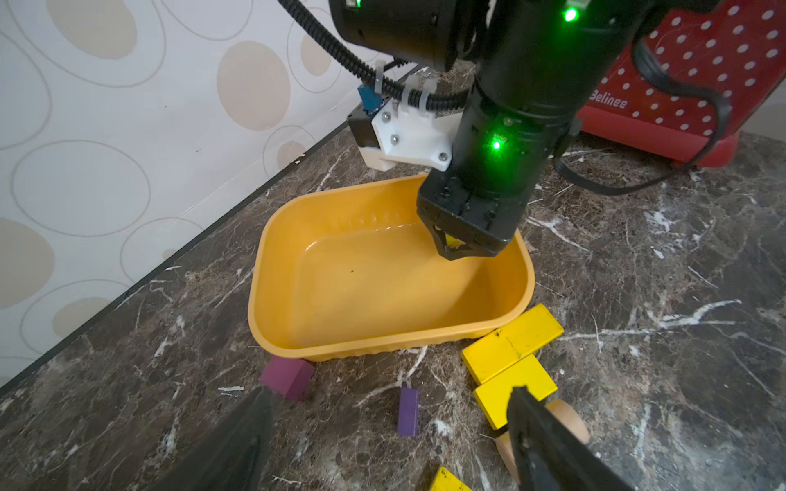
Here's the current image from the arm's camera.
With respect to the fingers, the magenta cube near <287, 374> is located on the left.
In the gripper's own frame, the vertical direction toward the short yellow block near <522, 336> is down.
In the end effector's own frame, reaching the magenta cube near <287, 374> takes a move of 0.088 meters left, 0.115 meters down and 0.104 meters forward.
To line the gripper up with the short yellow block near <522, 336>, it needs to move 0.120 meters right.
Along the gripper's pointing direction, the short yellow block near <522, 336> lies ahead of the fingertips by 0.124 meters.
